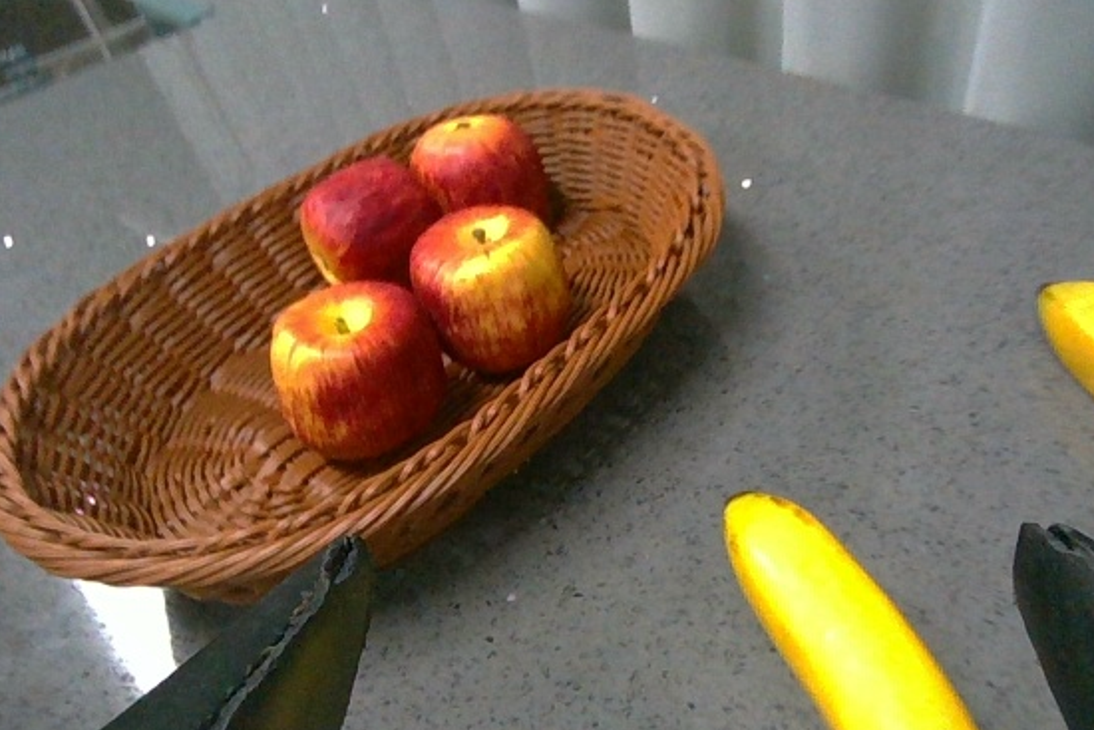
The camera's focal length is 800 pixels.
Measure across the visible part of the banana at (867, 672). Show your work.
Physical span ~ 3.7 cm
Edge pixels: (816, 699), (924, 643)
Span in the image = sqrt((924 - 816)**2 + (699 - 643)**2) = 122 px
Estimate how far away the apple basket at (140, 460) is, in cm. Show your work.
Physical span ~ 32.1 cm
Edge pixels: (22, 553), (711, 151)
Span in the image = sqrt((711 - 22)**2 + (553 - 151)**2) = 798 px
Distance from the camera = focal length * physical span / span in the image = 800 * 32.1 / 798 = 32.2 cm
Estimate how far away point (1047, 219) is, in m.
0.439
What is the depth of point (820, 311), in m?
0.408
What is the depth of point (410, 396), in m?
0.326
